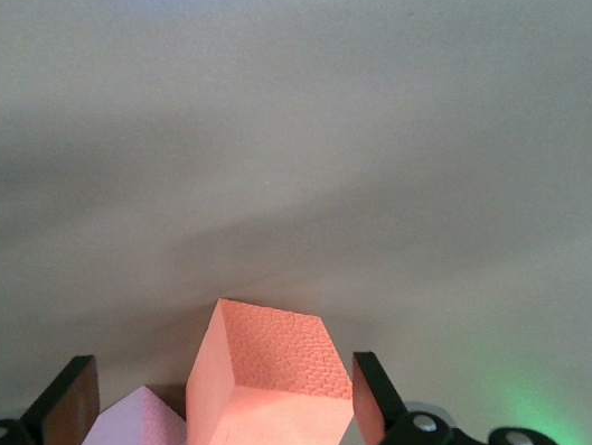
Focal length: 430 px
Which direction should the pink block at (x=137, y=434) be nudged, right or left, to bring it sideways toward the orange block at (x=269, y=389) in the picture? Answer: right
If this image were shown on a transparent display and viewed from its back, is the orange block at (x=269, y=389) to the left or right of the pink block at (x=137, y=434)? Answer: left
